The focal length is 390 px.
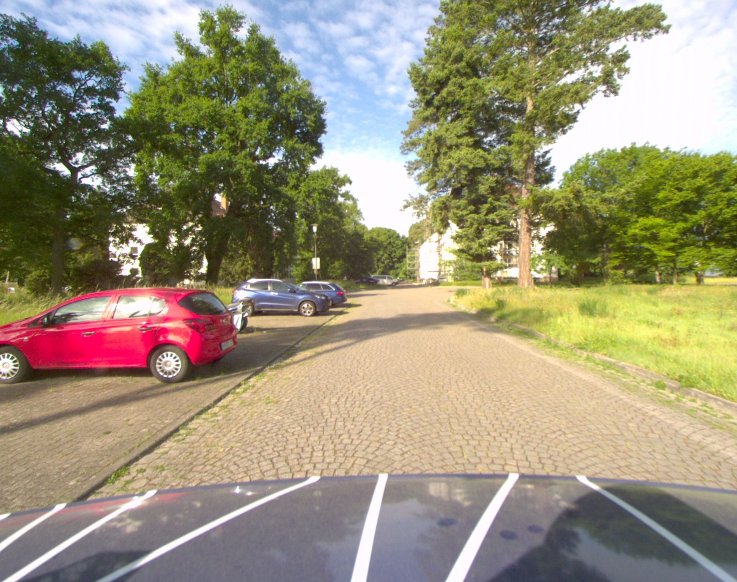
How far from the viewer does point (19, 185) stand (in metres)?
20.3

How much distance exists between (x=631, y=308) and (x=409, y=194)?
71.3 ft

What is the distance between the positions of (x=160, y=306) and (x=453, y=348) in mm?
5843

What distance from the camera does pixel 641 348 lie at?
22.4 feet

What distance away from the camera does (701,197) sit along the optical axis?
28.3m

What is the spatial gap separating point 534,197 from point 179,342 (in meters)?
22.3

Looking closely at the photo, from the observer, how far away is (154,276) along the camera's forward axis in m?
51.6

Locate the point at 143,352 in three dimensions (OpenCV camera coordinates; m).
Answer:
(-3.42, 0.93, 6.09)

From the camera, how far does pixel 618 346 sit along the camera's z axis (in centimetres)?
729

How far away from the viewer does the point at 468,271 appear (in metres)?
62.2

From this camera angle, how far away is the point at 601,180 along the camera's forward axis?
4486cm

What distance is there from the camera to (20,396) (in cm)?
613

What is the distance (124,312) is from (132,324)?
0.73ft

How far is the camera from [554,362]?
743cm

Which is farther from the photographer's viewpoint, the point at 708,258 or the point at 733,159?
the point at 708,258

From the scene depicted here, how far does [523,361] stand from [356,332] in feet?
18.1

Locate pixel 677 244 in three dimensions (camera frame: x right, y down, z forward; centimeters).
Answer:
(2588, -386, 3108)

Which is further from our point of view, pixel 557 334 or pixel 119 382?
pixel 557 334

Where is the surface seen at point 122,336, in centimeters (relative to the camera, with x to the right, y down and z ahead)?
(-376, 68, 612)

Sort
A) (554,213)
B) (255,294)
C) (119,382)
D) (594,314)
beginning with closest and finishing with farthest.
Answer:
(119,382) → (594,314) → (255,294) → (554,213)

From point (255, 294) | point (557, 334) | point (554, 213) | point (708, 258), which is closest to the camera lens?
point (557, 334)

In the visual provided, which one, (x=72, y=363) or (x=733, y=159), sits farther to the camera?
(x=733, y=159)

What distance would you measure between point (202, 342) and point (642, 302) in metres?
16.7
